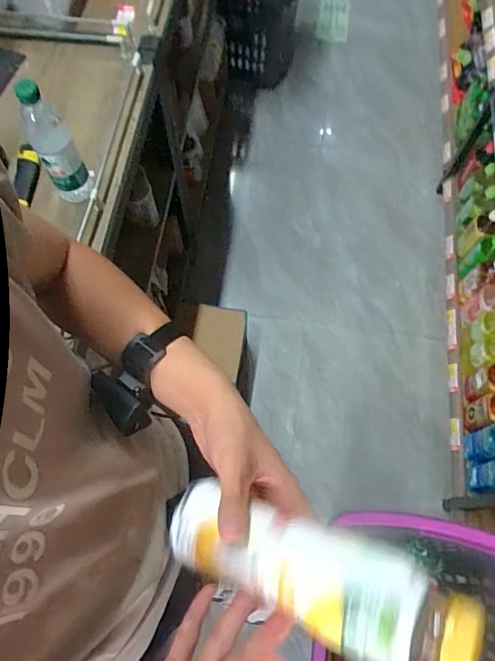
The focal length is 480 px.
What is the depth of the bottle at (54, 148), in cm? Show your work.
Opposite edges: (17, 81), (87, 199)
True span ≈ 21.6 cm
Apparent span = √((87 - 17)² + (199 - 81)²) = 137 px
Depth = focal length × true span / apparent span = 480 × 21.6 / 137 = 75.7 cm
